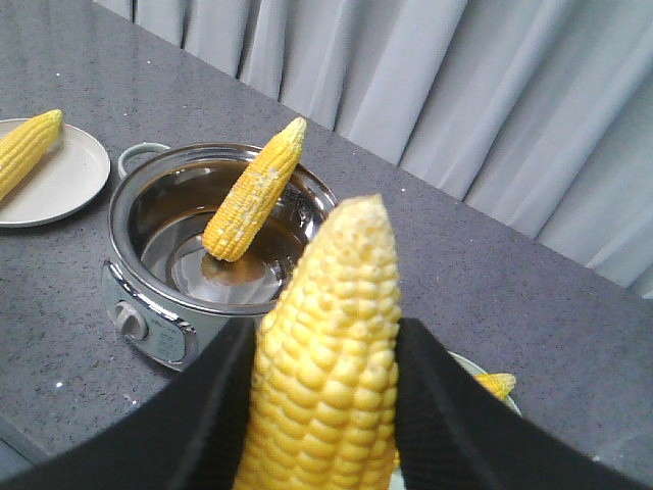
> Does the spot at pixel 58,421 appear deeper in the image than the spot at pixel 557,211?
No
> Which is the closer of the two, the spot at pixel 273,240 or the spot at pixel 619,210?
spot at pixel 273,240
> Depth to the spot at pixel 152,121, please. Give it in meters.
0.791
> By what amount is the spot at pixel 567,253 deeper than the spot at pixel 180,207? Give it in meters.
0.221
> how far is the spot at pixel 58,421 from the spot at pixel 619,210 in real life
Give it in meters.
0.755
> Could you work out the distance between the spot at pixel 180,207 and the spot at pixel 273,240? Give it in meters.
0.116
